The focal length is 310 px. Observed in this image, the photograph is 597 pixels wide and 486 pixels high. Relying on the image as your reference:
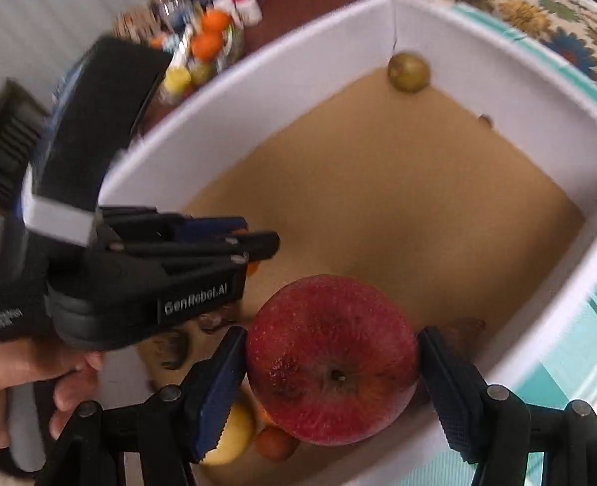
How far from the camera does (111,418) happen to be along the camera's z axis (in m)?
0.066

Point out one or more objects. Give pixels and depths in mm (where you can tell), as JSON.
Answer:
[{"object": "yellow fruit", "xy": [230, 432]}, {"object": "small orange fruit", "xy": [277, 443], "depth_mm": 205}, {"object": "big red apple", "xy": [332, 360], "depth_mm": 90}]

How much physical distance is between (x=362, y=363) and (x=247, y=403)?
0.621 feet

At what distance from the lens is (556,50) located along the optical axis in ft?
1.302

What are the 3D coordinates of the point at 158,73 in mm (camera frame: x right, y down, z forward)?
(-46, -54, 81)

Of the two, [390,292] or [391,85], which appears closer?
[390,292]

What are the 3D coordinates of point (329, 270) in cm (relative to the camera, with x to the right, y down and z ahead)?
(2.6, 2.3, 25.7)

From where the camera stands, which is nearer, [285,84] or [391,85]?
[285,84]

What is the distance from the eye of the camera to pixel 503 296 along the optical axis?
0.207 meters

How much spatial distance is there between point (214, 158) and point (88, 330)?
253 millimetres

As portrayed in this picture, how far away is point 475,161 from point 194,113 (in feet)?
0.867

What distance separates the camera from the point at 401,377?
9.0 centimetres

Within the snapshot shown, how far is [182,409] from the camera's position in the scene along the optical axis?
7.2cm

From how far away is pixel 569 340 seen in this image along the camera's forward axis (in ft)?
0.571

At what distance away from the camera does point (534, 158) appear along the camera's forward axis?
225mm

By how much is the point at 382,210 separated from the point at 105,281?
225mm

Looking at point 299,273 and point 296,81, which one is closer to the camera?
point 299,273

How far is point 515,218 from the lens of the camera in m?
0.223
